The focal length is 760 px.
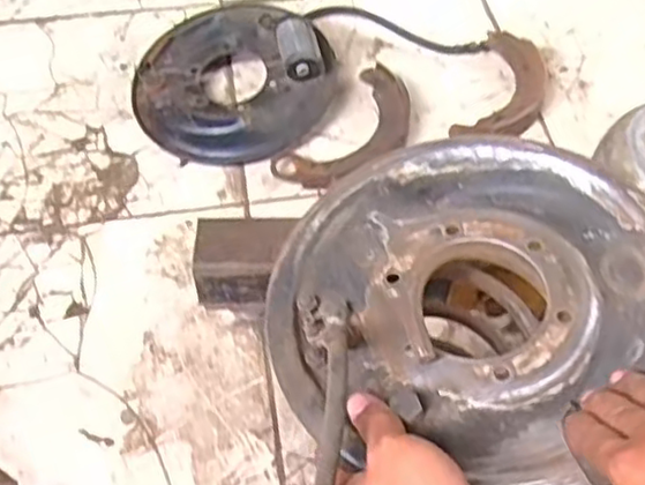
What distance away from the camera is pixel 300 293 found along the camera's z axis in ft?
1.70

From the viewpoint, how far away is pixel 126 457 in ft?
2.42

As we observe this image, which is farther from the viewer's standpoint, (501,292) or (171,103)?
(171,103)

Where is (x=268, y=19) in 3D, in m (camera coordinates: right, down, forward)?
(-0.074, -0.303, 1.025)

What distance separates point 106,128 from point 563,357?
708 millimetres

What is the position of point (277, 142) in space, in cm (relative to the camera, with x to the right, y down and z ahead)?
(-5.7, -12.6, 95.5)

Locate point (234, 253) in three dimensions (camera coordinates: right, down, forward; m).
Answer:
(-0.079, 0.010, 0.678)

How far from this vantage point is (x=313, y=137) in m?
0.99

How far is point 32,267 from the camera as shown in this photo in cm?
86.5

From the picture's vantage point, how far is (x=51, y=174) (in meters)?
0.94

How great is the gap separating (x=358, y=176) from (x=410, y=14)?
642 millimetres

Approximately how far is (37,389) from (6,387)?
3.3 cm

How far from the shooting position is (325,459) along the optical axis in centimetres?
41.6

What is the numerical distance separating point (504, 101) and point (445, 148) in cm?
49.1

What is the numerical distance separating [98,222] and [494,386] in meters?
0.59

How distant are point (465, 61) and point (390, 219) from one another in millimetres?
592

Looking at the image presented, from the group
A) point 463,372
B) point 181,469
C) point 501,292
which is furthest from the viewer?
point 181,469

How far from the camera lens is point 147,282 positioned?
0.85m

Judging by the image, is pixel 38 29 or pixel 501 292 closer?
pixel 501 292

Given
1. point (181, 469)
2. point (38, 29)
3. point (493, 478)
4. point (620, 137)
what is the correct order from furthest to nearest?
point (38, 29)
point (620, 137)
point (181, 469)
point (493, 478)

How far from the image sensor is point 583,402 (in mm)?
459

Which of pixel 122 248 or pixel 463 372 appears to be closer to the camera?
pixel 463 372

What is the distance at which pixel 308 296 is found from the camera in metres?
0.52
